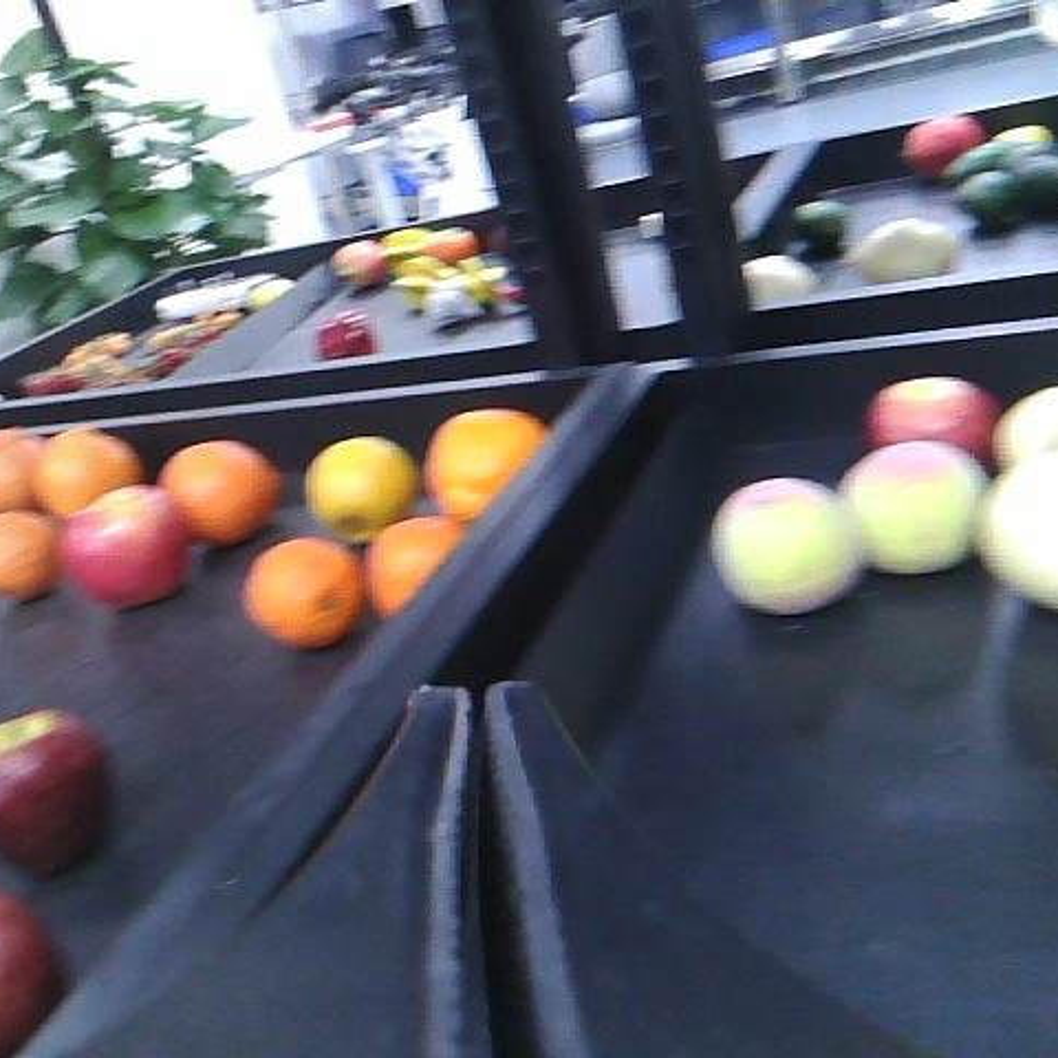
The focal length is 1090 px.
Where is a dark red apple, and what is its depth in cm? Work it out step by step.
Location: (29, 776)
Endpoints: (10, 722), (67, 865)
Size in pixels = √((67 - 10)² + (865 - 722)²) = 154 px
Actual size ≈ 8.2 cm
Distance = focal length · actual size / size in pixels = 1090 · 8.2 / 154 = 58.0 cm
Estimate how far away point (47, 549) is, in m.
0.953
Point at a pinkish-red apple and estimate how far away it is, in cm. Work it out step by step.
Location: (128, 541)
Endpoints: (112, 493), (140, 604)
Size in pixels = √((140 - 112)² + (604 - 493)²) = 114 px
Actual size ≈ 9.2 cm
Distance = focal length · actual size / size in pixels = 1090 · 9.2 / 114 = 88.0 cm
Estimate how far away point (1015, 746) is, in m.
0.491
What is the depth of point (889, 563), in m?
0.634
